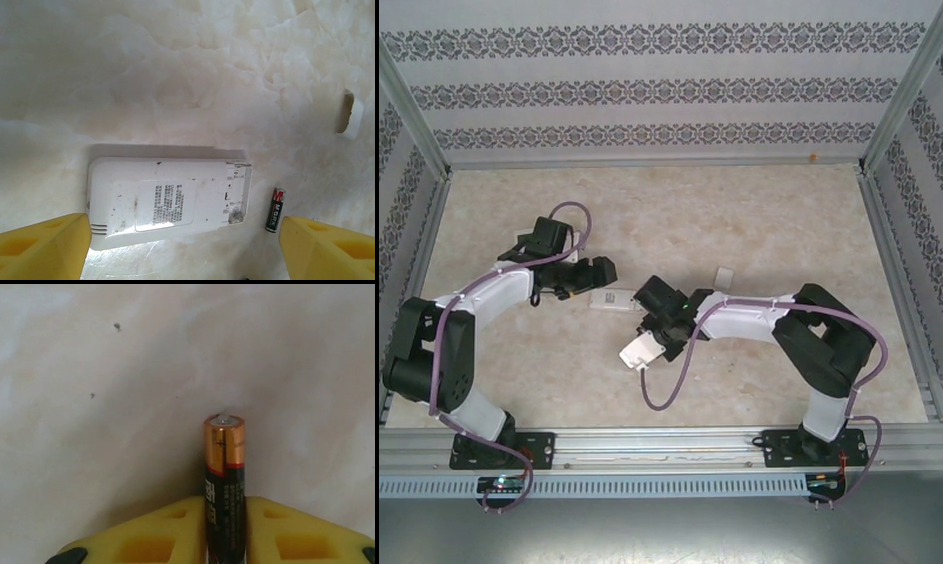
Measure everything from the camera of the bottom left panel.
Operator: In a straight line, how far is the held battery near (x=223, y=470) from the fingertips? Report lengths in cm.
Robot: 2.2
